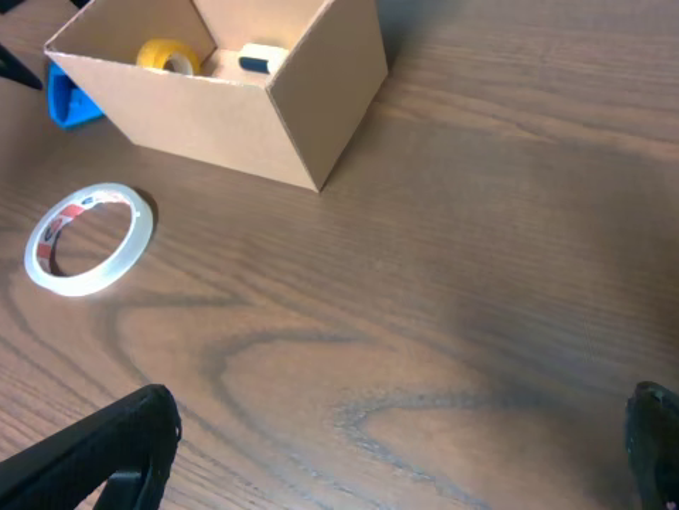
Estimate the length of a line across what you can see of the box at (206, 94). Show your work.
Real size ~ 21.5 cm
Edge pixels: (88, 94), (374, 94)
Apparent size = 374 - 88 = 286 px
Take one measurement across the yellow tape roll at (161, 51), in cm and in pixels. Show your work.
Real size ~ 4.7 cm
Edge pixels: (140, 50), (198, 60)
Apparent size = sqrt((198 - 140)**2 + (60 - 50)**2) = 59 px
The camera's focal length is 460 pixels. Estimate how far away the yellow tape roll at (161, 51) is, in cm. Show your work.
Distance from the camera = focal length * real size / apparent size = 460 * 4.7 / 59 = 36.6 cm
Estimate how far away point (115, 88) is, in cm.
32.2
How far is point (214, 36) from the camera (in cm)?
43.8
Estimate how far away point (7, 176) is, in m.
0.40
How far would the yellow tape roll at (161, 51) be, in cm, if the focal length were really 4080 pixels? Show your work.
Distance from the camera = focal length * real size / apparent size = 4080 * 4.7 / 59 = 325.0 cm
